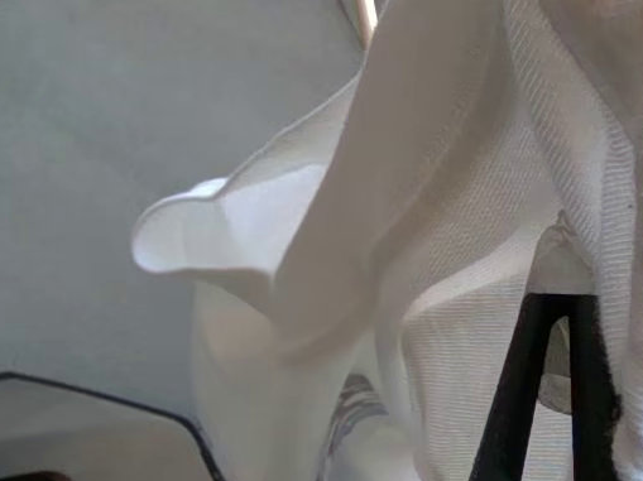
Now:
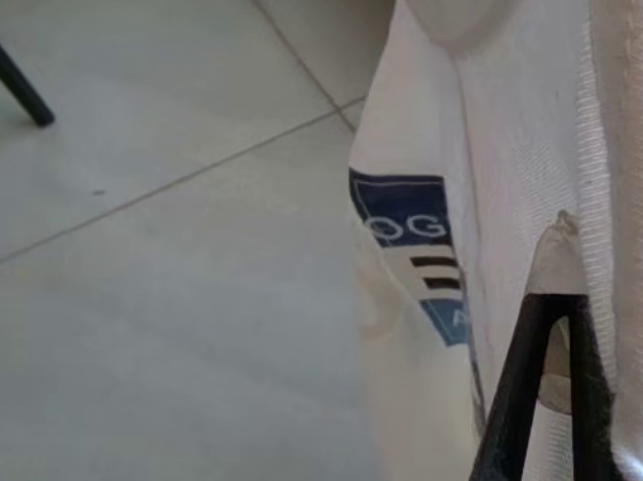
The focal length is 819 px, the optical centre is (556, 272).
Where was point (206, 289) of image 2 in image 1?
[128, 94]
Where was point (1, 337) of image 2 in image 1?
out of view
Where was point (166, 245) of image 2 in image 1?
[90, 38]
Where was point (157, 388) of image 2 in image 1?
[64, 190]
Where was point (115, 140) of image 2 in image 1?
out of view
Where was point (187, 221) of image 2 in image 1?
[116, 15]
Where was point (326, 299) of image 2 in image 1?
[255, 128]
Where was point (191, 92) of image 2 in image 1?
out of view
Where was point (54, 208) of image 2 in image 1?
out of view
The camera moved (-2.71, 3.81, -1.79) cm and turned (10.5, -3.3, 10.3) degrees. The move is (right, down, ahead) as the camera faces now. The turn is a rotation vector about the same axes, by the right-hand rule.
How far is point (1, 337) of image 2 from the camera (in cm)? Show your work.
Match in image 1: out of view, so can't triangulate
Estimated depth ≈ 103.4 cm
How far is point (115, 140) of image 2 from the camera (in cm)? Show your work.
Match in image 1: out of view, so can't triangulate
Estimated depth ≈ 119.9 cm
